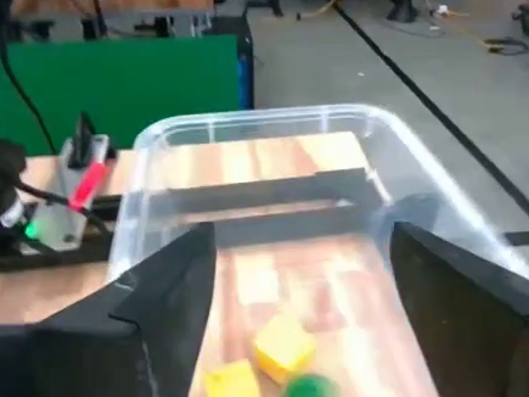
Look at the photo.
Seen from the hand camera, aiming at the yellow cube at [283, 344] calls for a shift down.
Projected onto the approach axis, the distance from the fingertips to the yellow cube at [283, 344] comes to 120 millimeters.
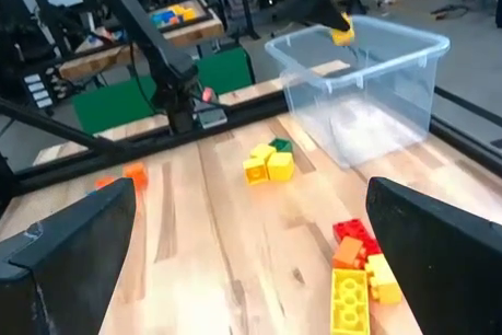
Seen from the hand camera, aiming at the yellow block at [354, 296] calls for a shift down.
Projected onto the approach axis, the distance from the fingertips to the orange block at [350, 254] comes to 193 millimeters.
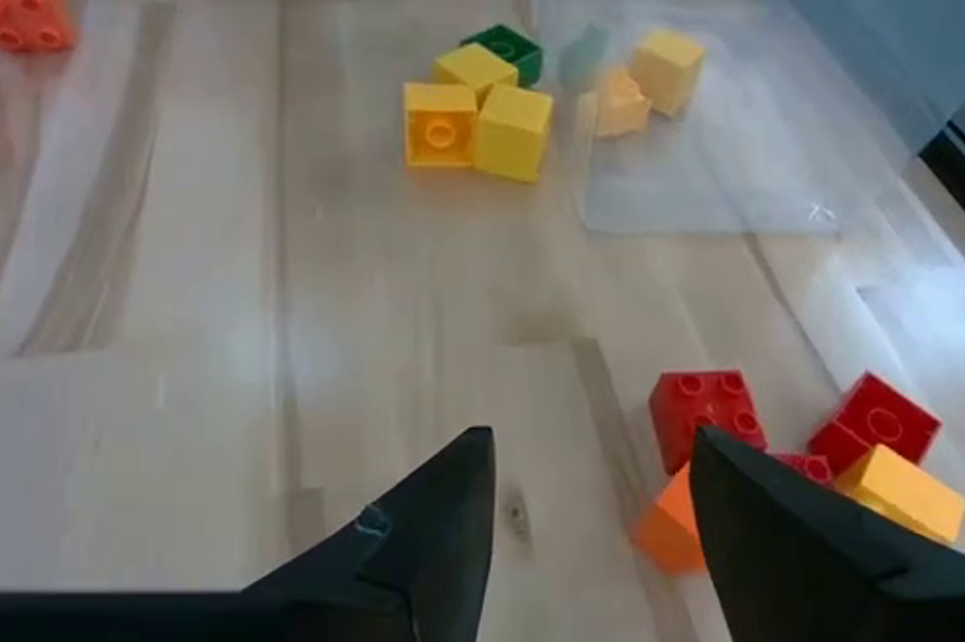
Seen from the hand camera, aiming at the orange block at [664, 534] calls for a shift down.
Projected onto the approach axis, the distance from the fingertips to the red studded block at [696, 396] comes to 109 millimeters.
